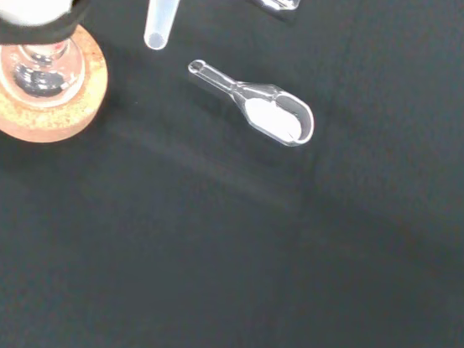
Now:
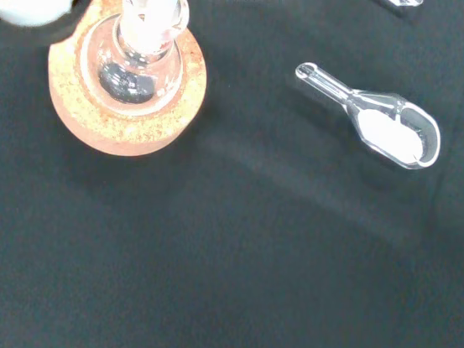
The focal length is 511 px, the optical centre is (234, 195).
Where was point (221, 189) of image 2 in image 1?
[129, 168]
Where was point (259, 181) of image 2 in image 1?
[162, 161]
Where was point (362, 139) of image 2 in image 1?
[250, 123]
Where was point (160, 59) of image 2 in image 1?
[61, 56]
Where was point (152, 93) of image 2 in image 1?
[58, 87]
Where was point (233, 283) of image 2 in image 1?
[142, 245]
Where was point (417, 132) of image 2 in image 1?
[295, 115]
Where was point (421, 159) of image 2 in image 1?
[299, 138]
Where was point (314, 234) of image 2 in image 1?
[211, 203]
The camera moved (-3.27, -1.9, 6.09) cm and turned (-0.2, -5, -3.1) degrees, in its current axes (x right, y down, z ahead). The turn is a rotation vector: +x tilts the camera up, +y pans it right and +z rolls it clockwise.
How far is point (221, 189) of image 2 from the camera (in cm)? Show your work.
Same point in image 1: (129, 168)
Lens distortion: small
Without the rotation = (129, 168) rotated by (0.2, 5, 3.1) degrees = (176, 162)
Shift in x = 176 - 221 = -45 px
Pixels from centre = 176 - 234 = -58 px
Depth = (focal length × move right - pixels from centre × move ahead) / shift = (511 × (-3.27) - (-58) × 6.09) / (-45) = (-1670.97 - (-353.22)) / (-45) = -1317.75 / (-45) = 29.3 cm
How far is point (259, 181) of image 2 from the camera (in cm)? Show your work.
Same point in image 1: (162, 161)
Lens distortion: small
Without the rotation = (162, 161) rotated by (0.2, 5, 3.1) degrees = (209, 157)
Shift in x = 209 - 259 = -50 px
Pixels from centre = 209 - 234 = -25 px
Depth = (focal length × move right - pixels from centre × move ahead) / shift = (511 × (-3.27) - (-25) × 6.09) / (-50) = (-1670.97 - (-152.25)) / (-50) = -1518.72 / (-50) = 30.4 cm
